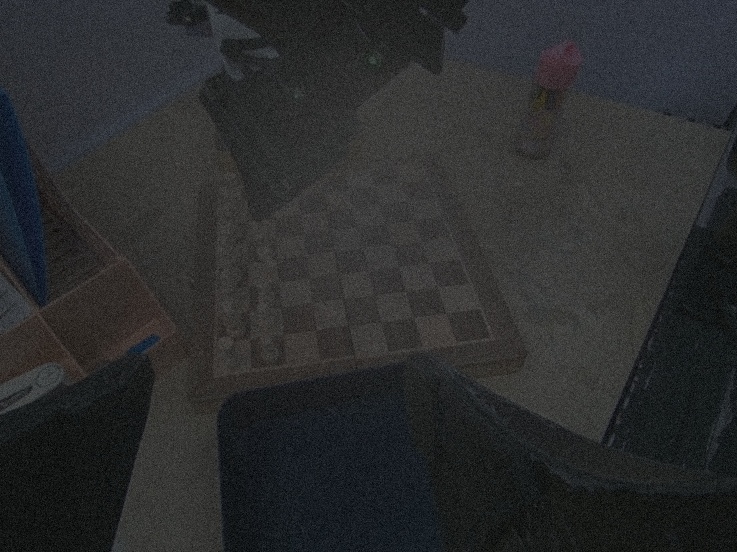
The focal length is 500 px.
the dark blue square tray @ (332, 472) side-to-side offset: 2.6 cm to the right.
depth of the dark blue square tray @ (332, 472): 38.2 cm.
